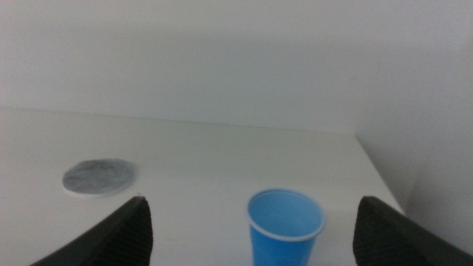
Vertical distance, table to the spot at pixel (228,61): 12.7 cm
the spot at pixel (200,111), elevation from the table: 2.7 cm
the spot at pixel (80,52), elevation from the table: 13.0 cm
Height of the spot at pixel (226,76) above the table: 9.9 cm
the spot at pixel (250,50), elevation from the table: 14.8 cm
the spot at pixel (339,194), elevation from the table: 0.0 cm
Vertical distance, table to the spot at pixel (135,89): 6.6 cm
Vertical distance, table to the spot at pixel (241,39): 16.7 cm
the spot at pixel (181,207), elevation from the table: 0.0 cm
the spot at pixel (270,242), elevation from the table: 6.9 cm
